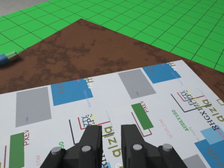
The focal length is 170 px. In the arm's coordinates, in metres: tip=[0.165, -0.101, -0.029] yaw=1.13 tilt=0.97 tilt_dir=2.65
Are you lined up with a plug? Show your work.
Plug: at (8, 58)
Where the gripper would land if lowered vertically: (107, 167)
Offset right in the image ≈ -0.146 m
Offset up in the image ≈ 0.148 m
Image right, in the arm's axes = (cos(yaw), sin(yaw)) = (cos(1.13), sin(1.13)) = (0.427, 0.904)
Image up, in the arm's axes = (-sin(yaw), cos(yaw)) = (-0.904, 0.427)
Move = offset right × image right + offset up × image up = -0.146 × (0.427, 0.904) + 0.148 × (-0.904, 0.427) = (-0.196, -0.069) m
New position = tip + move = (0.165, -0.101) + (-0.196, -0.069) = (-0.031, -0.170) m
Length of the move = √((-0.196)² + (-0.069)²) = 0.208 m
Lined up (within 0.02 m)? 0.208 ≥ 0.02, so no
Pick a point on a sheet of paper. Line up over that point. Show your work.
Sheet of paper: at (110, 104)
Where the gripper would land if lowered vertically: (107, 167)
Offset right in the image ≈ 0.004 m
Offset up in the image ≈ 0.075 m
Image right, in the arm's axes = (cos(yaw), sin(yaw)) = (cos(1.13), sin(1.13)) = (0.427, 0.904)
Image up, in the arm's axes = (-sin(yaw), cos(yaw)) = (-0.904, 0.427)
Move = offset right × image right + offset up × image up = 0.004 × (0.427, 0.904) + 0.075 × (-0.904, 0.427) = (-0.066, 0.036) m
New position = tip + move = (0.165, -0.101) + (-0.066, 0.036) = (0.099, -0.065) m
Length of the move = √((-0.066)² + 0.036²) = 0.075 m
Already lined up (within 0.02 m)? 0.075 ≥ 0.02, so no
